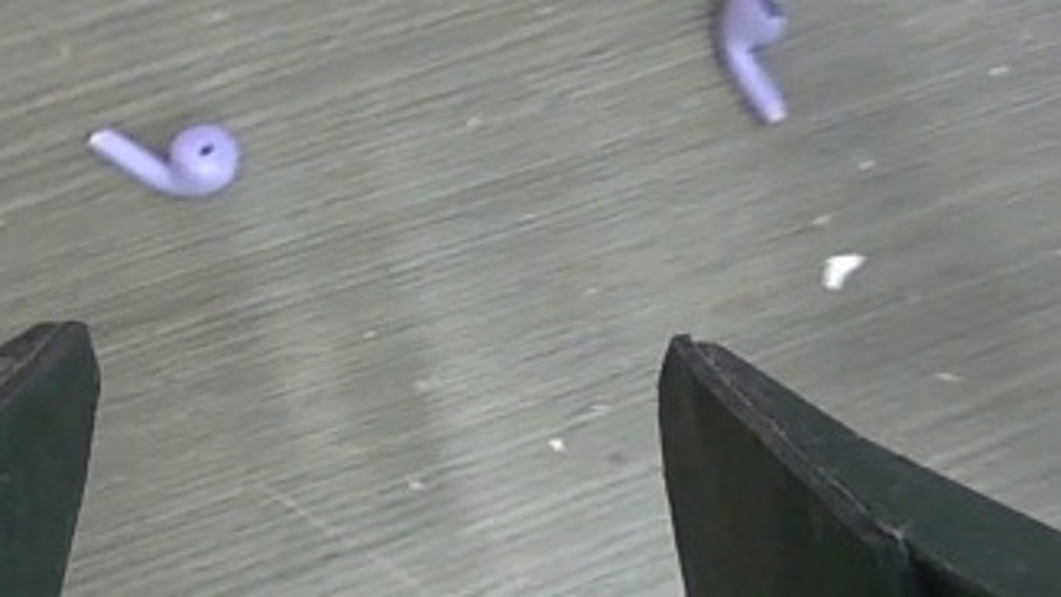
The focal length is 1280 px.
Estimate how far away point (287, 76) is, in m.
0.299
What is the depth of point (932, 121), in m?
0.318
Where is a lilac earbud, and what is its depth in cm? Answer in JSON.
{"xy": [199, 167], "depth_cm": 28.3}
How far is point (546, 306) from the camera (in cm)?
30.0
